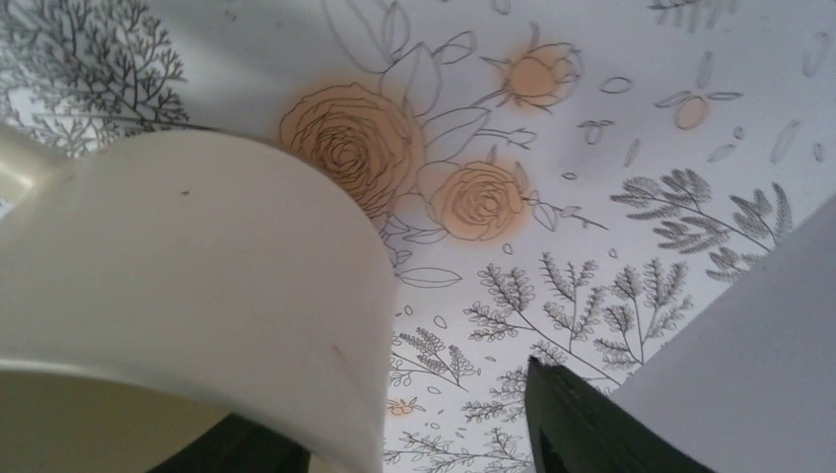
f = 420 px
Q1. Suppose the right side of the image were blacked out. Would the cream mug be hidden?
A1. no

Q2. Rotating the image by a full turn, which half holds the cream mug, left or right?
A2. left

